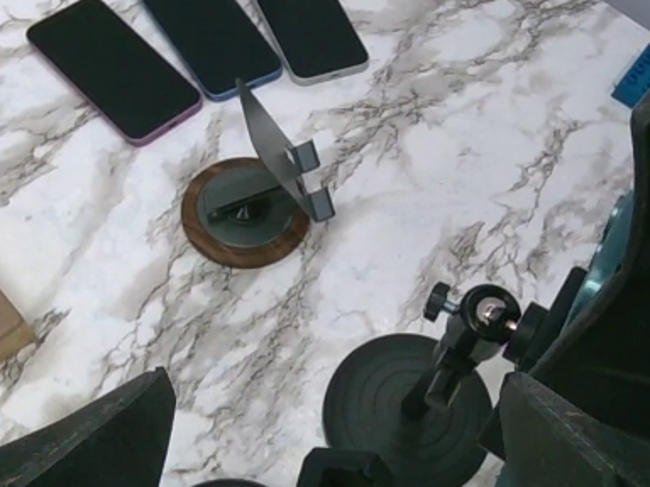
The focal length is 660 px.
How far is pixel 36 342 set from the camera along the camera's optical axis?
44.2 cm

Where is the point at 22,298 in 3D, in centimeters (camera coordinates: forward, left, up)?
(45.6, 20.4, -3.8)

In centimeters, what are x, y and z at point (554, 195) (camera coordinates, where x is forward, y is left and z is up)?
(53.1, -18.5, 3.9)

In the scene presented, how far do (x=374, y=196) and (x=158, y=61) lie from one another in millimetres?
210

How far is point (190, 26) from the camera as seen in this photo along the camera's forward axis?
0.583m

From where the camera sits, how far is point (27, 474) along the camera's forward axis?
89 millimetres

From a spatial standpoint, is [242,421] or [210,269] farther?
[210,269]

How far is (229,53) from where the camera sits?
57.1cm

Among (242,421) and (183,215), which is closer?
(242,421)

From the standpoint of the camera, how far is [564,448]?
0.329 ft

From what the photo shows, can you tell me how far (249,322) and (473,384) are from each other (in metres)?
0.158

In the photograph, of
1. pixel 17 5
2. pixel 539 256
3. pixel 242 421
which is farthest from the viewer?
pixel 17 5

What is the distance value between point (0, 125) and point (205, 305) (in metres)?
0.219

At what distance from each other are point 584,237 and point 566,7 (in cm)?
25.8

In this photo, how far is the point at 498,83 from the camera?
587mm

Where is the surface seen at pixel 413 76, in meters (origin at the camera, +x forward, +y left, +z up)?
(0.584, -0.077, 0.143)

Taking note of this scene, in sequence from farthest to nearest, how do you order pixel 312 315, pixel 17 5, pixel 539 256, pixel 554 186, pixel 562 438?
pixel 17 5 → pixel 554 186 → pixel 539 256 → pixel 312 315 → pixel 562 438

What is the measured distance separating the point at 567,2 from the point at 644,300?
552 mm

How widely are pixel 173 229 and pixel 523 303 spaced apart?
0.262 meters

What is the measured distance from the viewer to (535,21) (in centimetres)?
63.1

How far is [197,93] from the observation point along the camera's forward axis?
1.794 feet

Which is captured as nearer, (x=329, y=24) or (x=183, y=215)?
(x=183, y=215)

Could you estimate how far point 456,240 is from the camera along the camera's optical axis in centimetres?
50.3
